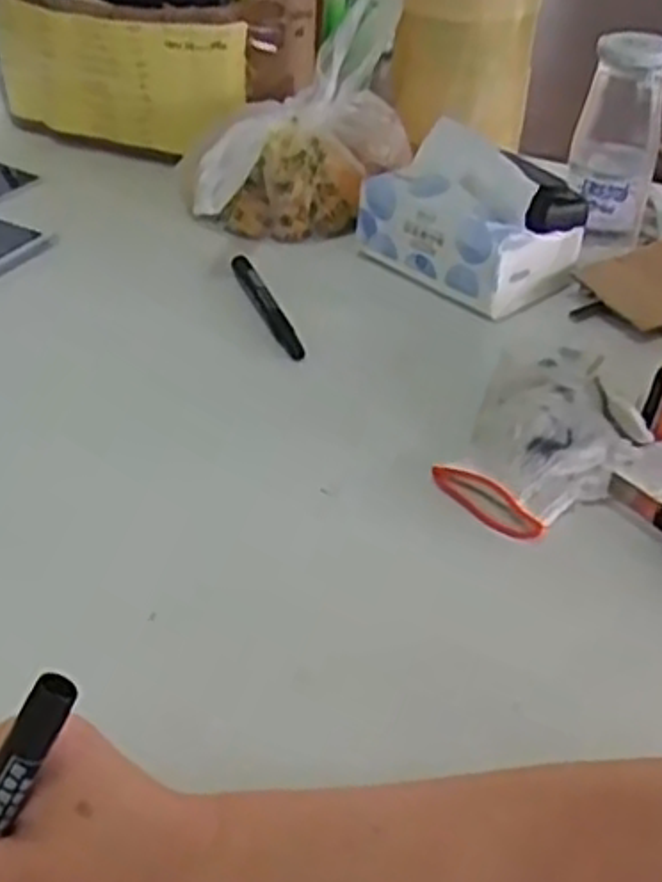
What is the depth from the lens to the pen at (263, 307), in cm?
72.8
